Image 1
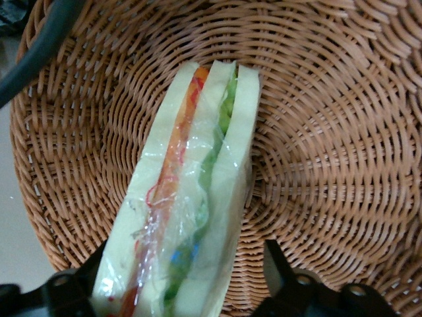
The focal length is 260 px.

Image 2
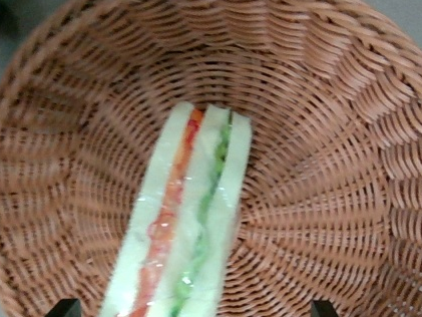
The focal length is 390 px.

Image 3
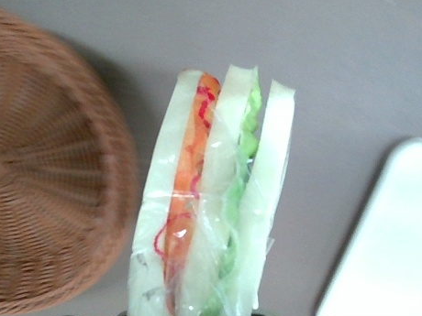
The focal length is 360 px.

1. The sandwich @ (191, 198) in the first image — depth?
104mm
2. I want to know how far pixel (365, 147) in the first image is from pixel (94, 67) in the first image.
177mm
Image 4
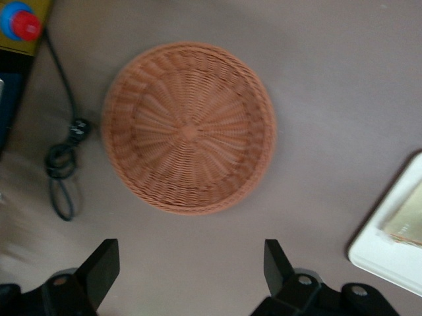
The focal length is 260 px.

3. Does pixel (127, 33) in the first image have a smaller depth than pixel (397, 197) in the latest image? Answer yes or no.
yes
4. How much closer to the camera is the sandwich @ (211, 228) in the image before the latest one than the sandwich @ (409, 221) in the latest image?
392mm
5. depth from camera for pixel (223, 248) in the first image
107mm
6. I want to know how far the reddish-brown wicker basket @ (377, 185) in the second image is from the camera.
228mm
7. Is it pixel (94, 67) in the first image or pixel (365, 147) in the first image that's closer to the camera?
pixel (365, 147) in the first image
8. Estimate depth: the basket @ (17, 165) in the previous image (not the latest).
365mm
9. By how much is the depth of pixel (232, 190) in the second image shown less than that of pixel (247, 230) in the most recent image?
322mm
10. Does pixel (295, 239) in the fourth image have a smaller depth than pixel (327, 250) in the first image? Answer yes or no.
no
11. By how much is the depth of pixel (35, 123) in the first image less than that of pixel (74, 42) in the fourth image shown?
293mm
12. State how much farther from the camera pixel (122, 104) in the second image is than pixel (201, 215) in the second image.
66mm
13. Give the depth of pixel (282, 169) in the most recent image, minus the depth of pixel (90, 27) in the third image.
138mm
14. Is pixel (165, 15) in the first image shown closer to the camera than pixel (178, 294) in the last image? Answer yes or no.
yes
